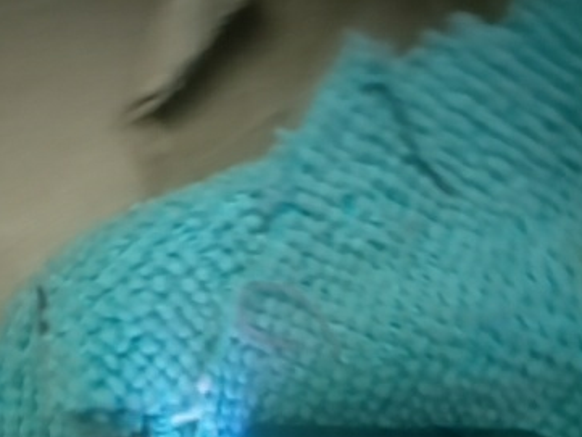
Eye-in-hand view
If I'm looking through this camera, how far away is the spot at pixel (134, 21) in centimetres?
8.0cm.
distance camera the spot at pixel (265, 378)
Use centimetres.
6.0cm.
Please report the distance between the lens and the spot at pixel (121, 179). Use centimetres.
7.3cm.
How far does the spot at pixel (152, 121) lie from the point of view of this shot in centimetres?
7.6cm.
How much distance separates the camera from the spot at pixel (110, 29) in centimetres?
7.9cm.
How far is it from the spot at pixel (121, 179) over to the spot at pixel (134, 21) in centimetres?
2.5cm.
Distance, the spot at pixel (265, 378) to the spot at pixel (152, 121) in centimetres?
4.0cm.
